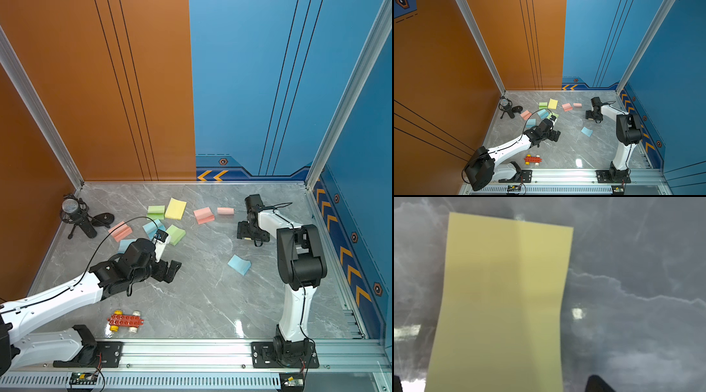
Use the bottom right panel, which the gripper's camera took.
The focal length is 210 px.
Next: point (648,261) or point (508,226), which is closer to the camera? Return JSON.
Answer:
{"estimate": "point (508,226)"}
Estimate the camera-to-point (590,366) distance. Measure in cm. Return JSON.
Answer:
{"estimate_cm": 11.9}
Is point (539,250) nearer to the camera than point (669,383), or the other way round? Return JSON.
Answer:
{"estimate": "point (539,250)"}
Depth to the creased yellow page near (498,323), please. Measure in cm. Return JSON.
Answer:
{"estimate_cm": 9.1}
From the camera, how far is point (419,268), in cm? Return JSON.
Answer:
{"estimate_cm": 8.7}
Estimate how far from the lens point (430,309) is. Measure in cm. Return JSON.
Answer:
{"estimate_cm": 9.3}
